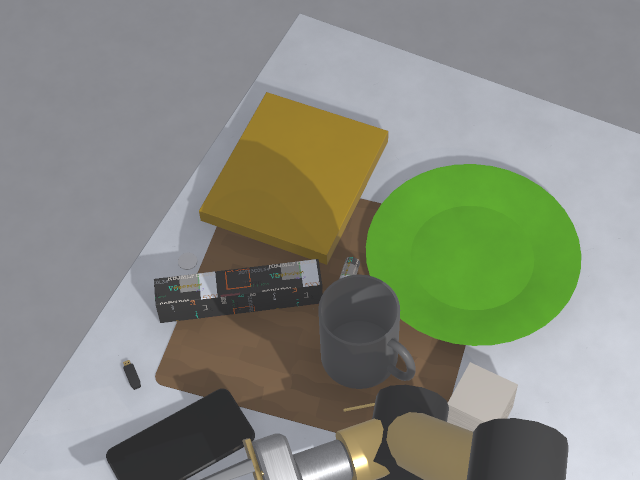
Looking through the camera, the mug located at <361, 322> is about 1.6 m away.
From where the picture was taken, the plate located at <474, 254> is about 1.6 m away.
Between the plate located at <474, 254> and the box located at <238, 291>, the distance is 0.3 m.
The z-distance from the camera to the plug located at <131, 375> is 1.5 m.
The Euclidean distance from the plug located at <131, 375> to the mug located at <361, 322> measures 0.3 m.
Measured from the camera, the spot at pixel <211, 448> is 1.5 m away.
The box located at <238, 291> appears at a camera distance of 1.6 m.
